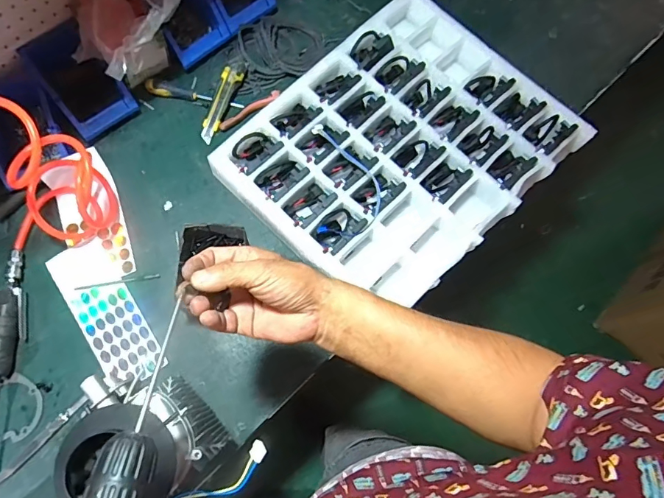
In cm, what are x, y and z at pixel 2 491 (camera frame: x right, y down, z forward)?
(-50.7, 37.4, 63.8)

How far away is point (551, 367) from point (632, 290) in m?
1.35

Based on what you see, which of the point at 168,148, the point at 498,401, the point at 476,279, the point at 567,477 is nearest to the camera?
the point at 567,477

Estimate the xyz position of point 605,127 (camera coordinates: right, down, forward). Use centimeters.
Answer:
(115.9, -51.2, 201.1)

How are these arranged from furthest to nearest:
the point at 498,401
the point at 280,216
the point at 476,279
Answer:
the point at 476,279 > the point at 280,216 > the point at 498,401

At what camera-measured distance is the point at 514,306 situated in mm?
1726

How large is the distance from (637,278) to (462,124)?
1.03 m

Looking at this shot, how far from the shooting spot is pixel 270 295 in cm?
38.8

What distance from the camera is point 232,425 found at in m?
0.70

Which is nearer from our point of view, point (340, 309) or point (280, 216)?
point (340, 309)

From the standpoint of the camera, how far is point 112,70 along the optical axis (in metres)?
0.70

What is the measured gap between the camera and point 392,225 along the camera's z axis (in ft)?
2.57

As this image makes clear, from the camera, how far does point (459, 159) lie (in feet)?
2.64

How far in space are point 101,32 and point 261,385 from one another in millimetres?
621

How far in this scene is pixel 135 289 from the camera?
741mm

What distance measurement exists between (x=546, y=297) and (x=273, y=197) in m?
1.32

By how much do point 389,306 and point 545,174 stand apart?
1.840 feet

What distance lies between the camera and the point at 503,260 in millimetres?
1702

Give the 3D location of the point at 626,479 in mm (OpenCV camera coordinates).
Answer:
(147, 117, 232)

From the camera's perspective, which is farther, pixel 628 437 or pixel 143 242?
pixel 143 242

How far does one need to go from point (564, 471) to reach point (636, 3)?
106.6cm

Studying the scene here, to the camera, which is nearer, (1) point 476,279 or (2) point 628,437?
(2) point 628,437

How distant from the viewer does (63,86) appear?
0.82 meters
